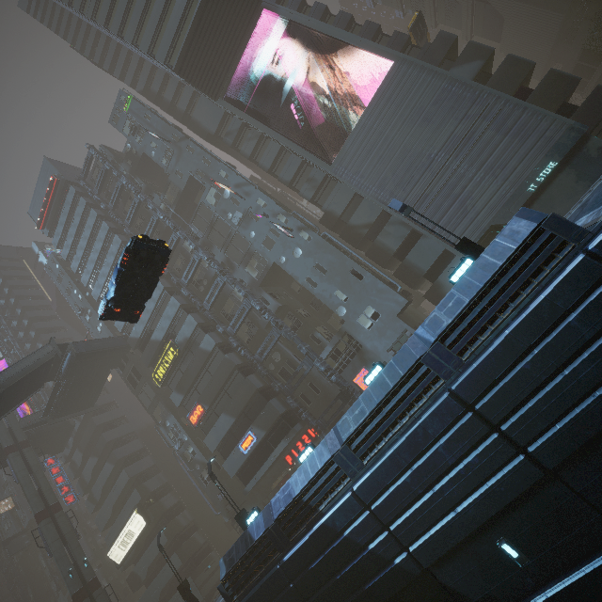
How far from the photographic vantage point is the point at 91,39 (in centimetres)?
4425

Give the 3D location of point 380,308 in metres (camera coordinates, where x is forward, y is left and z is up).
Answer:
(24.34, -6.43, -0.65)

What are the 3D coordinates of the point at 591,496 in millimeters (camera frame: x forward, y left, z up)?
(9219, -8887, -5978)

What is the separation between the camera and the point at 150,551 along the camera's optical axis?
122 ft

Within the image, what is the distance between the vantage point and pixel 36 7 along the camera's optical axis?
51.8 meters

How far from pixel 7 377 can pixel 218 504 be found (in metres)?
22.8

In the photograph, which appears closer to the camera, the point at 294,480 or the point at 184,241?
the point at 294,480

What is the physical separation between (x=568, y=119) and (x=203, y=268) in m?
31.5

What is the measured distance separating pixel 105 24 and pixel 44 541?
5522cm

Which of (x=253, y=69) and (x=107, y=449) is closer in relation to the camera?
(x=107, y=449)

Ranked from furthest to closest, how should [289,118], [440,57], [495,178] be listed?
[289,118] → [440,57] → [495,178]

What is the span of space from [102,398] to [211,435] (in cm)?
2710

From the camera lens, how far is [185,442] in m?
33.1

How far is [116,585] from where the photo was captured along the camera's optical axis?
1975 inches

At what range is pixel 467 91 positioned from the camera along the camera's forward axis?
19812 millimetres

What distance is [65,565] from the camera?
30141 mm

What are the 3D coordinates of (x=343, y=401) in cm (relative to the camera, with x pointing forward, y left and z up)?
(2398, -341, -798)

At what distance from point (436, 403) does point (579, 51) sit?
50564mm

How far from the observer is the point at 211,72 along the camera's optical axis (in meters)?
28.6

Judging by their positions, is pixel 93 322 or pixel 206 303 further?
pixel 93 322

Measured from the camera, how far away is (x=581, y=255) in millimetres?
9039

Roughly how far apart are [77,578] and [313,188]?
4477 cm

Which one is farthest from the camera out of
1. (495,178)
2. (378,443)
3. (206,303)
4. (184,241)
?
(184,241)
